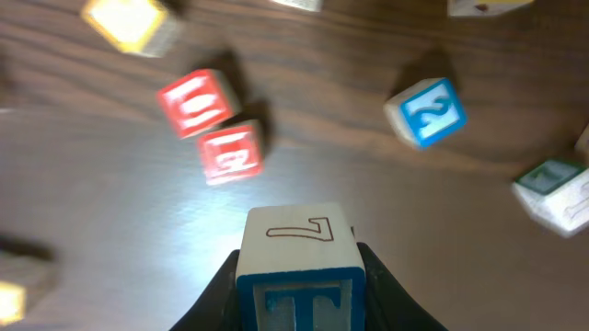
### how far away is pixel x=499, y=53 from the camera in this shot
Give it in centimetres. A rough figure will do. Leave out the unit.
19

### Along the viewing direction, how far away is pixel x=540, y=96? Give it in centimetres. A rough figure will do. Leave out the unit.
19

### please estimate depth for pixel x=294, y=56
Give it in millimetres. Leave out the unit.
191

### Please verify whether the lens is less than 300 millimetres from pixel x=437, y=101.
yes

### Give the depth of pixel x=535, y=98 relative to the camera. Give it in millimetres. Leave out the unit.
194

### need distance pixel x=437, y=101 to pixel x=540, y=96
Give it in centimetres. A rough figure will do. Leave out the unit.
9

